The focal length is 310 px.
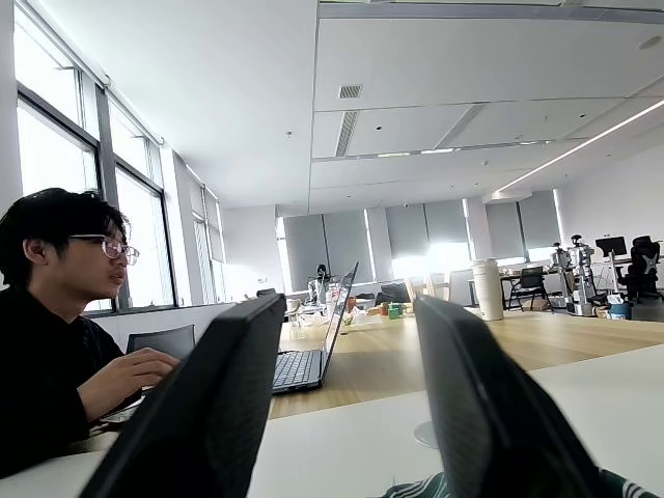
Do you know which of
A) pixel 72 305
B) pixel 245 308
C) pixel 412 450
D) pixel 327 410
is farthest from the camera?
pixel 72 305

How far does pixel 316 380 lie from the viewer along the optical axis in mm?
550

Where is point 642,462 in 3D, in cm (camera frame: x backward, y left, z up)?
(-23.0, -22.9, -14.5)

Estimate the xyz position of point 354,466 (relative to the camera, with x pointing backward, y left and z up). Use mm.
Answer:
(-270, -13, -168)

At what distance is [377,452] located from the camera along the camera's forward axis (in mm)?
286

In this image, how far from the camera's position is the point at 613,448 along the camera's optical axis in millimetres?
251

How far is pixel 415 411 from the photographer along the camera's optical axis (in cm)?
35.8

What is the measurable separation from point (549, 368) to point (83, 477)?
576 millimetres

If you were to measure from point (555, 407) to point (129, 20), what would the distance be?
2486 mm

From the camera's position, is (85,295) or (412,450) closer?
(412,450)

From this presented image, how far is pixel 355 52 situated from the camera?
2.040m

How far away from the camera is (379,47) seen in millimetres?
2019

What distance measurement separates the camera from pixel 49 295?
0.588 metres

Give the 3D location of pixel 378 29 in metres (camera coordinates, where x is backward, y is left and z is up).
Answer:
(-1.892, -0.233, 1.448)

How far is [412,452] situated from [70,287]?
2.216ft

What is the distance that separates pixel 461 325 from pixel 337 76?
2.567 m

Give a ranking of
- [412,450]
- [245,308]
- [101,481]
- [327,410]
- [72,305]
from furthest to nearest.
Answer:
[72,305]
[327,410]
[412,450]
[245,308]
[101,481]

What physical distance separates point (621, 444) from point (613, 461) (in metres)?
0.029

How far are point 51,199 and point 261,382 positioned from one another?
29.78 inches

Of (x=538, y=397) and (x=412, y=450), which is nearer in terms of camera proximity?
(x=538, y=397)

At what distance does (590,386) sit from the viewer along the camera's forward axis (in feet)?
1.217

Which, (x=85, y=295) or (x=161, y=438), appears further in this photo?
(x=85, y=295)

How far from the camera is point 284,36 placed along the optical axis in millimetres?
1888
